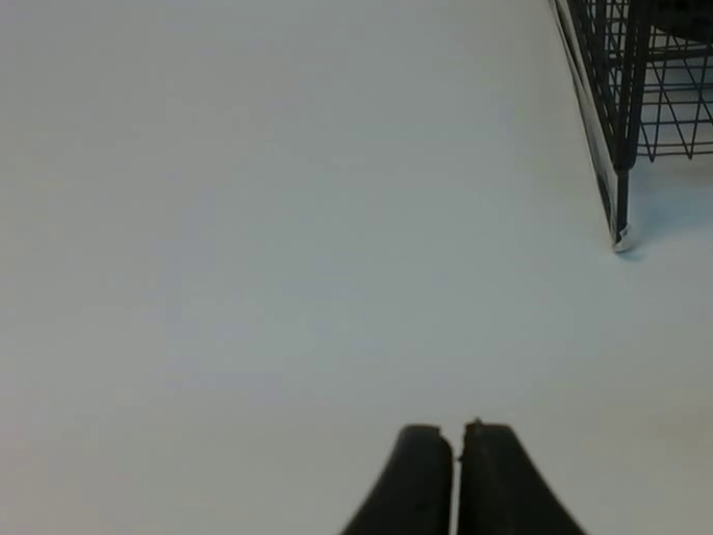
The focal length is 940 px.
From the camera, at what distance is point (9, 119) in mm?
465

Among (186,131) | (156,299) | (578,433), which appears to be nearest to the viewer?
(578,433)

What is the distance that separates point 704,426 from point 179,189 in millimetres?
236

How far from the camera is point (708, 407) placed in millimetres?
295

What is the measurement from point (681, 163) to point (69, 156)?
271 millimetres

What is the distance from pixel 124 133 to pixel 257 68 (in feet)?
0.252

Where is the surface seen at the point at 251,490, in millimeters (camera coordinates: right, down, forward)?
(-32, 68, 292)

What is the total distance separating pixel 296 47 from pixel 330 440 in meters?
0.255

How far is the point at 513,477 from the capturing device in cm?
9.8

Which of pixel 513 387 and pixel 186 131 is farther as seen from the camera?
pixel 186 131

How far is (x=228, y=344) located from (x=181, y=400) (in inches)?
1.08

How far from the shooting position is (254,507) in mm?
288

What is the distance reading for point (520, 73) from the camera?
454 millimetres

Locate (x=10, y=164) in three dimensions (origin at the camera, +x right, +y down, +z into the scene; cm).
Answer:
(-15.4, -4.6, 43.7)

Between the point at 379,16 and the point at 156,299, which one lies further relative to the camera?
the point at 379,16

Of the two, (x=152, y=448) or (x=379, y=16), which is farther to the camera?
(x=379, y=16)

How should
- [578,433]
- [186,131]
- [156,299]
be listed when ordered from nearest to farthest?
[578,433]
[156,299]
[186,131]

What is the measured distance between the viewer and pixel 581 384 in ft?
1.010

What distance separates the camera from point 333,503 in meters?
0.285

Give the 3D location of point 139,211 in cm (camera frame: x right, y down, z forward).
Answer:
(-9.0, -2.3, 40.1)

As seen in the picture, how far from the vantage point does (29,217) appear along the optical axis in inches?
15.99

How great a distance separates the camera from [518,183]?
390 mm

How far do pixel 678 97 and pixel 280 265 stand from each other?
0.658ft
